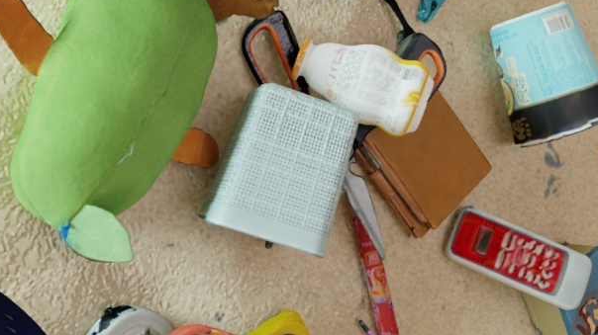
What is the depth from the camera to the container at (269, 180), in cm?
69.0
